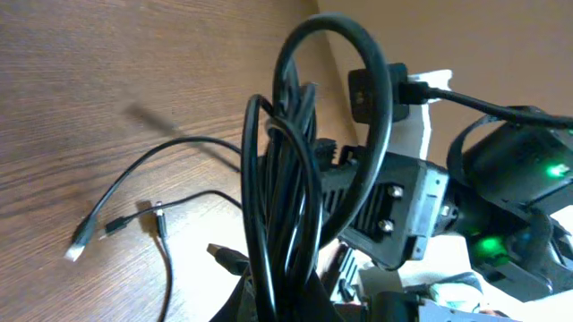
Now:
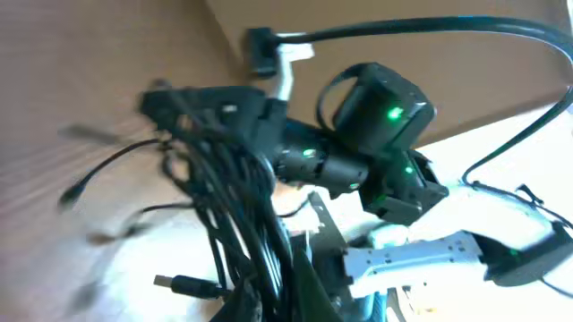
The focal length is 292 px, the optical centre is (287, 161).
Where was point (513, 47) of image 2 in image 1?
out of view
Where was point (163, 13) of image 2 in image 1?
[284, 23]
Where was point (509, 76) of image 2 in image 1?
out of view
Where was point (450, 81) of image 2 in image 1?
out of view
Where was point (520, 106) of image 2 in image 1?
out of view
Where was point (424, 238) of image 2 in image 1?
[528, 317]
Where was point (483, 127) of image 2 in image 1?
out of view
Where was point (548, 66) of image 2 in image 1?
out of view
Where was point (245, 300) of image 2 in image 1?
on the gripper
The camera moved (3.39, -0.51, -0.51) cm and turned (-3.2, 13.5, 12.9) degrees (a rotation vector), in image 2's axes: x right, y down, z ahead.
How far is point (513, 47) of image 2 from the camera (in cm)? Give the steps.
In image 1: out of view, so can't triangulate
Depth by eye ≈ 73.8 cm
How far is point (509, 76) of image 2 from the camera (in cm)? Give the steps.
In image 1: out of view, so can't triangulate
Depth by eye ≈ 76.5 cm
